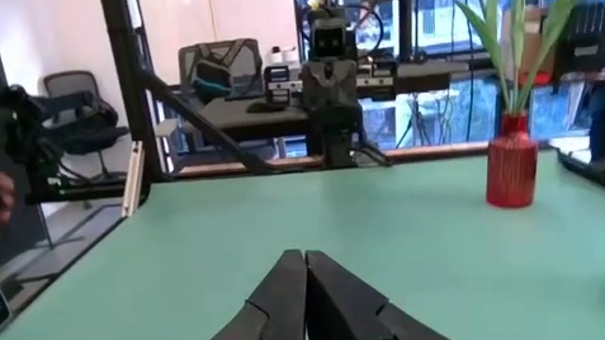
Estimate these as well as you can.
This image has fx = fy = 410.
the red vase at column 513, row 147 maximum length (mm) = 123
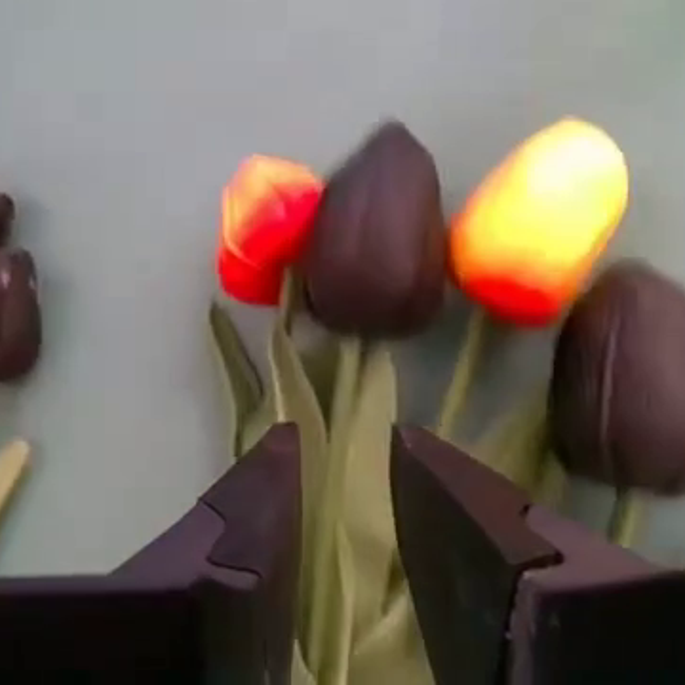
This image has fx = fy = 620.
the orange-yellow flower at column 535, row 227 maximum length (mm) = 45
